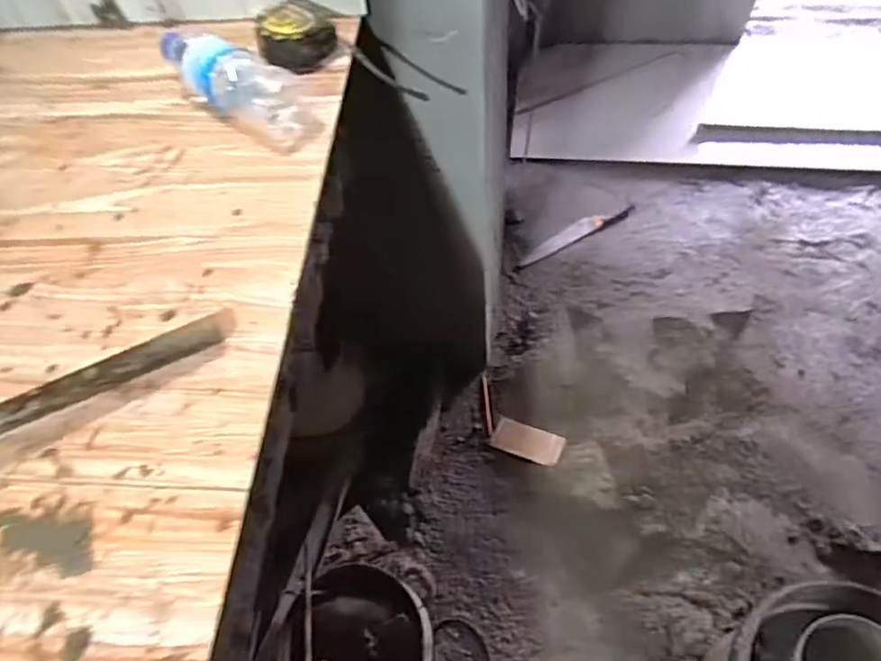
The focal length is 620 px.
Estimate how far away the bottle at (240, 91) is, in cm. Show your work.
Opposite edges: (160, 36), (320, 132)
True span ≈ 20.4 cm
Span in pixels = √((320 - 160)² + (132 - 36)²) = 187 px
Depth = focal length · true span / span in pixels = 620 · 20.4 / 187 = 67.6 cm
